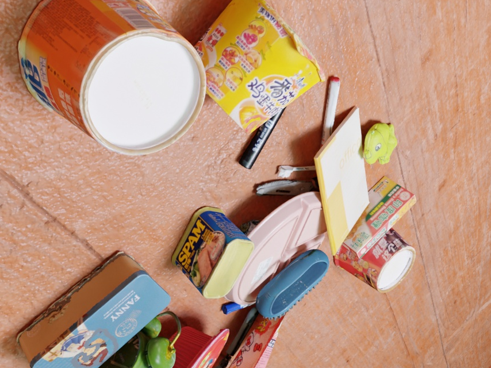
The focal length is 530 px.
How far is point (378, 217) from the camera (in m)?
0.969
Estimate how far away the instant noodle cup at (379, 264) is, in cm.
103.7
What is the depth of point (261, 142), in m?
0.720
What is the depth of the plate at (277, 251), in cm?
85.0
